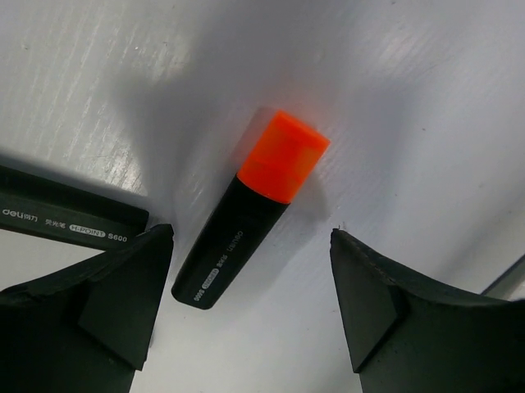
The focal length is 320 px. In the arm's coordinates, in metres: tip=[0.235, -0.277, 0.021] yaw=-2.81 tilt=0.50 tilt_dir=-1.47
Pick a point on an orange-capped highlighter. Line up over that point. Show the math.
Orange-capped highlighter: at (287, 153)
Spot straight below the gripper: (249, 235)
Gap right in the image: about 0.015 m
Gap up in the image: about 0.041 m
Image right, in the arm's axes = (cos(yaw), sin(yaw)) = (cos(-2.81), sin(-2.81)) = (-0.946, -0.326)
Image up, in the arm's axes = (-sin(yaw), cos(yaw)) = (0.326, -0.946)
Move = gap right * image right + gap up * image up = 0.015 * (-0.946, -0.326) + 0.041 * (0.326, -0.946) = (-0.001, -0.044) m
New position = tip + move = (0.235, -0.277) + (-0.001, -0.044) = (0.234, -0.321) m
Distance to move = sqrt((-0.001)^2 + (-0.044)^2) = 0.044 m
Lined up before the move (within 0.02 m)? 0.044 >= 0.02, so no
